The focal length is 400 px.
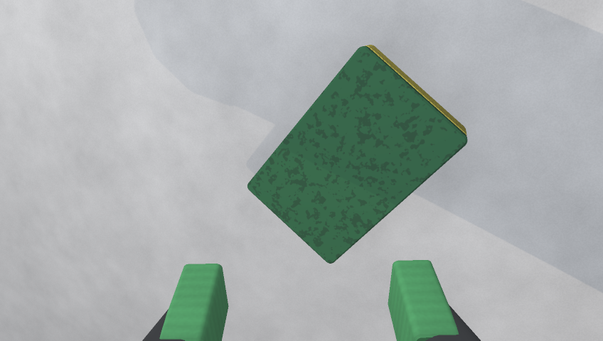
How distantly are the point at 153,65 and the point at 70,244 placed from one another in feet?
0.655

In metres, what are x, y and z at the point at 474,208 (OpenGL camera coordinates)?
(0.100, -0.022, -0.232)

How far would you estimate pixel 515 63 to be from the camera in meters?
0.202

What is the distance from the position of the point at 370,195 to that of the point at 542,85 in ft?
0.336

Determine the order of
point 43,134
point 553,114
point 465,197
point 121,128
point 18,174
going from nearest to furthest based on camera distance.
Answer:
point 553,114 < point 465,197 < point 121,128 < point 43,134 < point 18,174

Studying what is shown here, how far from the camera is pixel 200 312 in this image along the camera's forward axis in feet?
0.308

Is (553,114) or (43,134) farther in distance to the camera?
(43,134)

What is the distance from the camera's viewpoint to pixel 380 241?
259 millimetres

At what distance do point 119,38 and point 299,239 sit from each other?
187 mm

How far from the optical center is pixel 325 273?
0.281 metres

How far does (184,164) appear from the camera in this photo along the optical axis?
11.51 inches

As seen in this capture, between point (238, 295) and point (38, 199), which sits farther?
point (38, 199)

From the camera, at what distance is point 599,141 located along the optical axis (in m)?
0.201

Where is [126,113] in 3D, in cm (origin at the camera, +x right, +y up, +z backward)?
(-12.9, 4.2, -29.5)

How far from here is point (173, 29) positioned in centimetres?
26.0

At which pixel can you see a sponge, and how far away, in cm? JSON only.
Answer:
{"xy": [356, 154], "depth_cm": 22.0}

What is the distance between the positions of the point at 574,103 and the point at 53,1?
13.20 inches

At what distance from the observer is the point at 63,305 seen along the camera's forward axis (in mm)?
399
